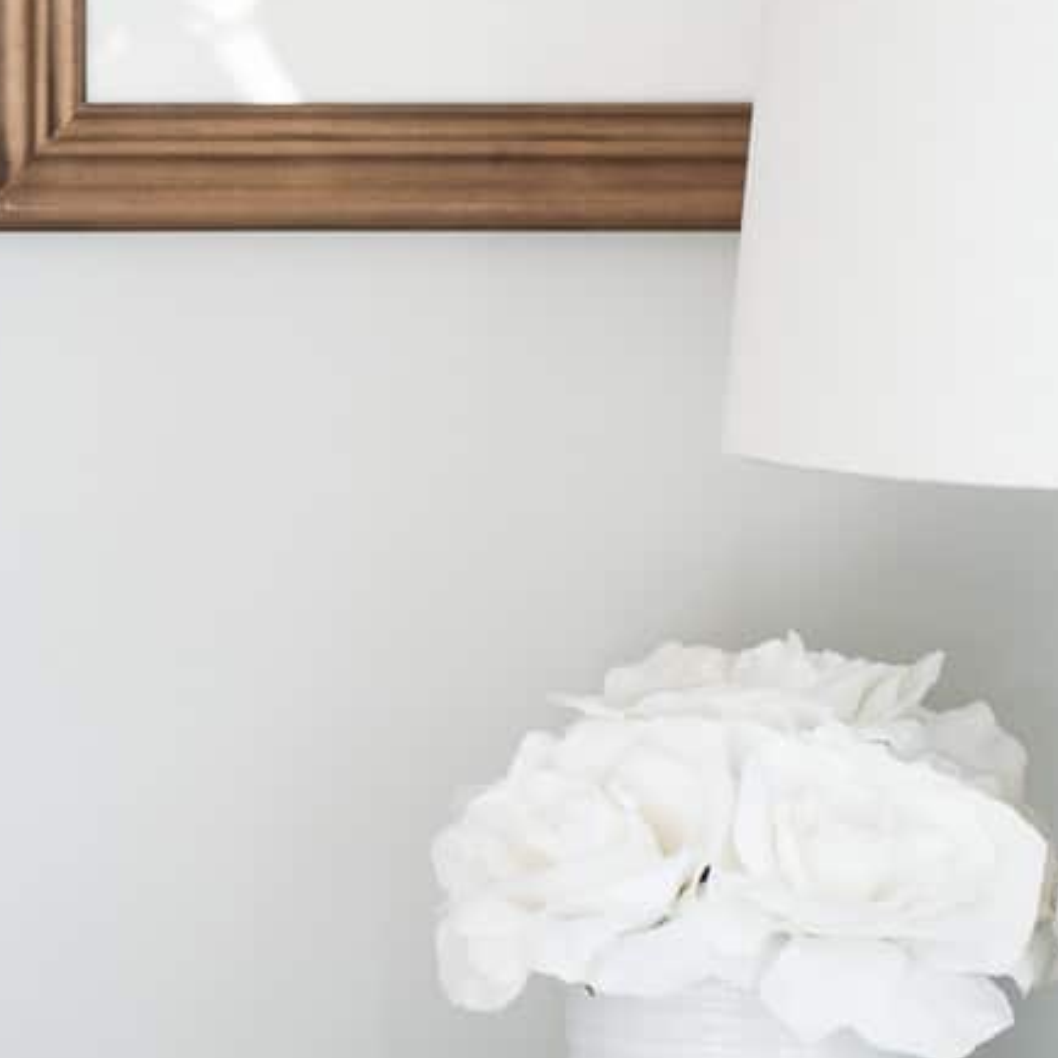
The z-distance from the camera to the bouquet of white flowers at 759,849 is 2.08 meters.
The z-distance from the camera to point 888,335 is 1.96 meters.
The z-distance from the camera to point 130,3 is 2.28 meters.
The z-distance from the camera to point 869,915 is 2.07 meters.
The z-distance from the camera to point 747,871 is 2.08 meters.
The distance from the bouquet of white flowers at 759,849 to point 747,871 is 0.01 meters.
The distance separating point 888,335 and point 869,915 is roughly 0.25 meters.
